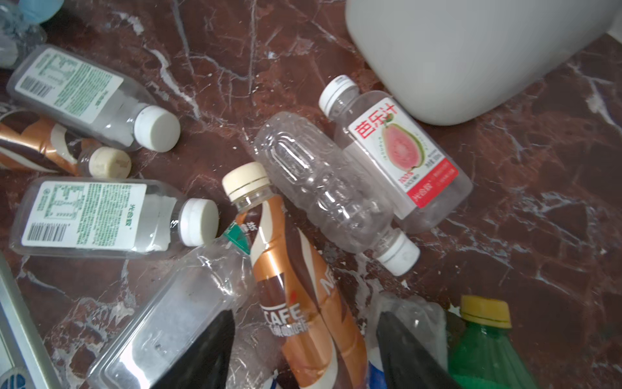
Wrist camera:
- distance camera to the green bottle near x=488, y=347: 6.4 in
- the guava-label bottle near x=397, y=151 depth estimate: 7.6 in
- nearest to cam (the surface at x=264, y=33|the surface at x=150, y=315): the surface at x=150, y=315
- camera-nearest of the brown coffee bottle near x=295, y=286 and the surface at x=140, y=17: the brown coffee bottle near x=295, y=286
- depth reading for the surface at x=384, y=116: 7.9 in
- depth of the surface at x=158, y=109: 8.4 in
- camera-to-surface at x=123, y=350 distance: 5.6 in
